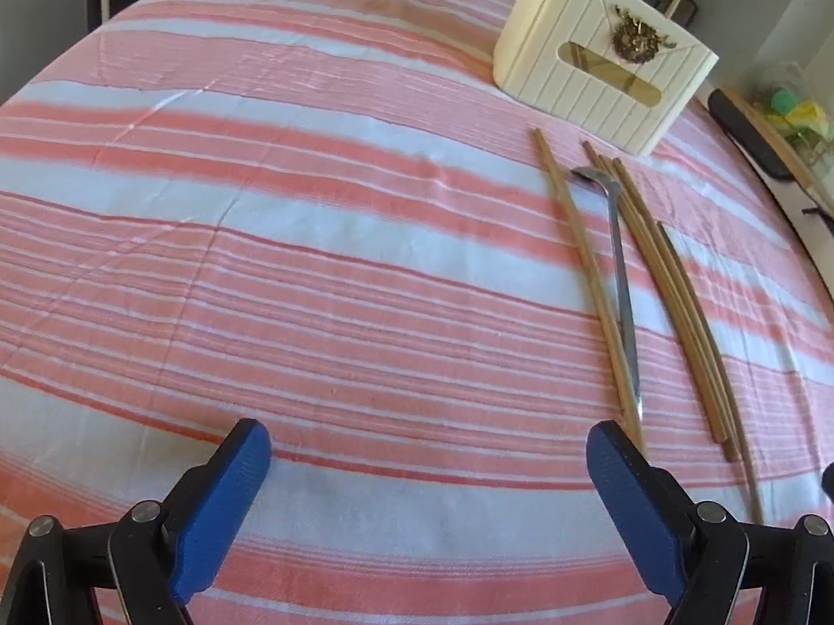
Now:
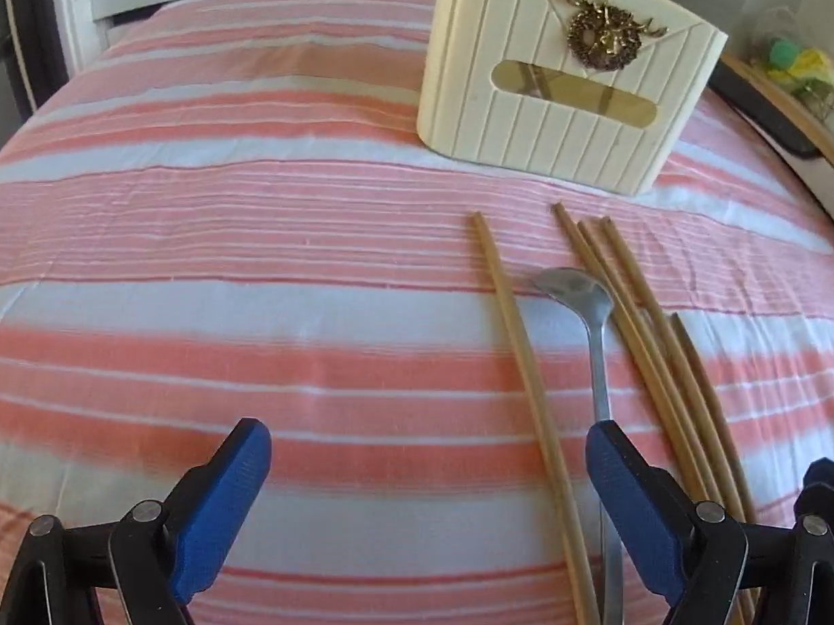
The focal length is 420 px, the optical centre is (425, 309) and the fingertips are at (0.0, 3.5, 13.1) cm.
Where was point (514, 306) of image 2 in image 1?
[562, 179]
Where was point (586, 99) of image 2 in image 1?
[616, 80]
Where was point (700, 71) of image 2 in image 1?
[695, 76]
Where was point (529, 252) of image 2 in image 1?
[567, 160]
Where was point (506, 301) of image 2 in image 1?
[557, 175]
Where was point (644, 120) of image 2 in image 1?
[652, 101]
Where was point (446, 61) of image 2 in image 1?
[531, 31]
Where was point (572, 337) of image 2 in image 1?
[595, 207]
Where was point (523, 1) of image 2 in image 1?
[590, 7]
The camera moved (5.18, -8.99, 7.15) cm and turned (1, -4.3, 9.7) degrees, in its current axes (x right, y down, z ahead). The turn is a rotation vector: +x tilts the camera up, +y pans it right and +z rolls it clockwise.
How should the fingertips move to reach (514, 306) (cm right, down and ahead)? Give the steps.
In image 1: (562, 179)
Lens distortion: too large to triangulate
Depth ~ 16.7 cm
Right of the camera = (x - centre x) * depth / focal length = (514 - 425) * 16.7 / 420 = 3.5 cm
Down from the camera = (y - centre y) * depth / focal length = (306 - 309) * 16.7 / 420 = -0.1 cm
From the fingertips = (right, down, depth) - fingertips = (3.5, -0.1, 16.7) - (0.0, 3.5, 13.1) = (3.5, -3.6, 3.6) cm
Would the fingertips close on that exact spot? no
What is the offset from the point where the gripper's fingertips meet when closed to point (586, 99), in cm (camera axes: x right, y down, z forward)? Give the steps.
In image 1: (616, 80)
Lens distortion: too large to triangulate
Depth ~ 19.0 cm
Right of the camera ~ 8.5 cm
Down from the camera ~ -11.1 cm
From the fingertips = (right, down, depth) - fingertips = (8.5, -11.1, 19.0) - (0.0, 3.5, 13.1) = (8.5, -14.6, 5.9) cm
Would the fingertips close on that exact spot? no
